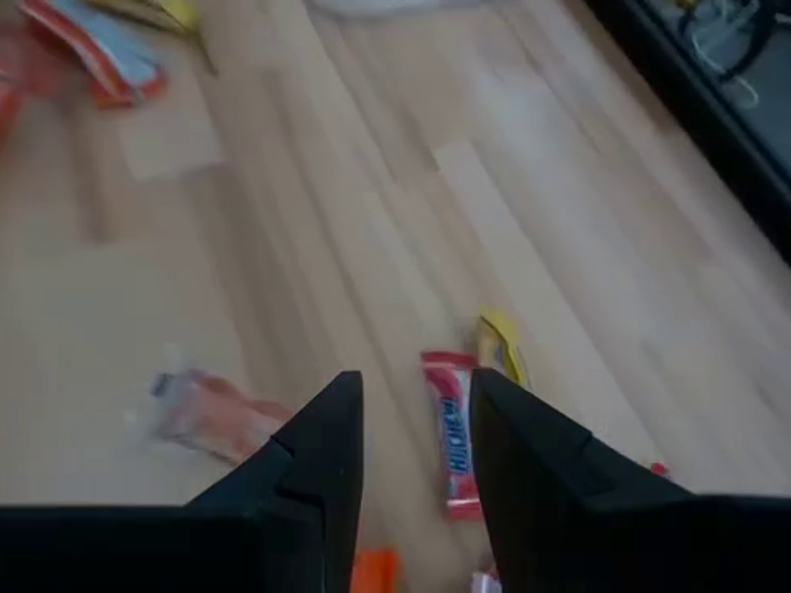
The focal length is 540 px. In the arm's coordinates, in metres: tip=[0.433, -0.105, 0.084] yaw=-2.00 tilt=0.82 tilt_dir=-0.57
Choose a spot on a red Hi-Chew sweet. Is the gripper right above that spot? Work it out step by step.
Red Hi-Chew sweet: at (449, 364)
Going straight down, the gripper lands at: (342, 463)
Gap right in the image ~ 0.041 m
Gap up in the image ~ 0.038 m
Image right, in the arm's axes = (cos(yaw), sin(yaw)) = (cos(-2.00), sin(-2.00)) = (-0.416, -0.909)
Image up, in the arm's axes = (-sin(yaw), cos(yaw)) = (0.909, -0.416)
Move = gap right * image right + gap up * image up = 0.041 * (-0.416, -0.909) + 0.038 * (0.909, -0.416) = (0.017, -0.053) m
Target = tip + move = (0.433, -0.105) + (0.017, -0.053) = (0.450, -0.158) m
Length of the move = sqrt(0.017**2 + (-0.053)**2) = 0.056 m
Lined up (within 0.02 m)? 0.056 >= 0.02, so no
